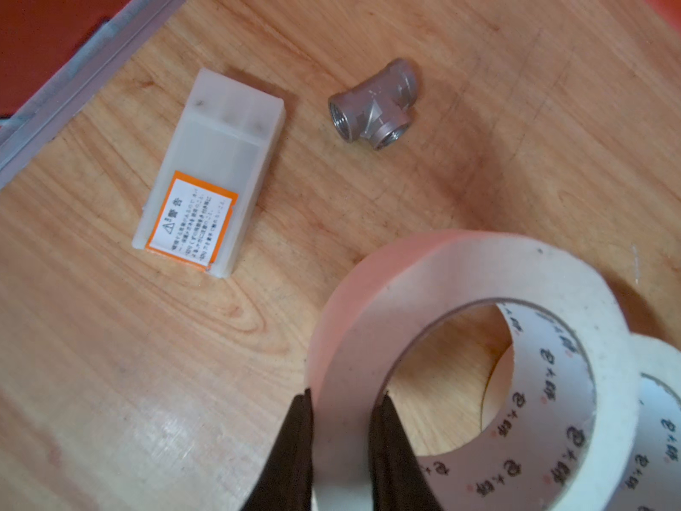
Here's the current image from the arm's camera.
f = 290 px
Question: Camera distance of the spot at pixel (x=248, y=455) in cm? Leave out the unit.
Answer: 16.2

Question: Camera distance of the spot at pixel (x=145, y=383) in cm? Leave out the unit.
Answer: 15.8

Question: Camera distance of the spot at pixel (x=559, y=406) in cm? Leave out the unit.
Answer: 9.9

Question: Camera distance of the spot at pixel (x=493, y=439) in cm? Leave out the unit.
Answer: 11.5

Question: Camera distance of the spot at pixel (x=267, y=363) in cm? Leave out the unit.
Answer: 16.5

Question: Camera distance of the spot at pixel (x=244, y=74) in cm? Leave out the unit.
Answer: 17.0

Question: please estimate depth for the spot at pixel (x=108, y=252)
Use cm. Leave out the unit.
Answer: 15.9

